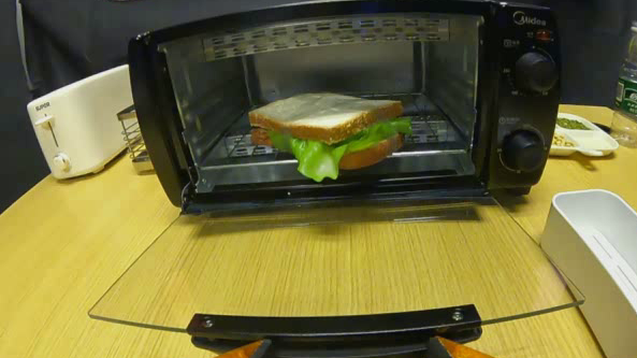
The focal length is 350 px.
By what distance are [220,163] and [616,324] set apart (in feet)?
1.140

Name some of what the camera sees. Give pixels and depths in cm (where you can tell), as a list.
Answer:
- white toaster [81,120]: 44.4 cm
- white rectangular tub [625,272]: 17.3 cm
- round wooden table [28,311]
- sandwich [328,133]: 26.2 cm
- black electric oven [362,95]

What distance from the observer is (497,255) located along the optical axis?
233 millimetres

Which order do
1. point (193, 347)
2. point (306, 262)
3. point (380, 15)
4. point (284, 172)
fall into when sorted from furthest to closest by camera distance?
point (284, 172) → point (306, 262) → point (380, 15) → point (193, 347)

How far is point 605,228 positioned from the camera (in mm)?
212

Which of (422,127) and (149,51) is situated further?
(422,127)

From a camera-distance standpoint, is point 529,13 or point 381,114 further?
point 381,114

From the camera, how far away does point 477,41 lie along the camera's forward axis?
0.228 metres

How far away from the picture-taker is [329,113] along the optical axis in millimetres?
290

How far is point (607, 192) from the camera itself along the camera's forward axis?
0.681 feet

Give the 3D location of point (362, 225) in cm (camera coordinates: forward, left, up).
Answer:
(29.5, -3.8, -4.6)

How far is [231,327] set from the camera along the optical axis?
15.2 cm

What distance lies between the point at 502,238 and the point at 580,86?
2.254ft

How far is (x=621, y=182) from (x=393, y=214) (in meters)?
0.297

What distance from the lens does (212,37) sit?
0.245m

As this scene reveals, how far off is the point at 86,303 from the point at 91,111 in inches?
14.92

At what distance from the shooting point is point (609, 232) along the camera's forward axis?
20.6 cm

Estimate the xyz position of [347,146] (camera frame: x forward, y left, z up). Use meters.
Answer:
(0.269, -0.023, 0.029)
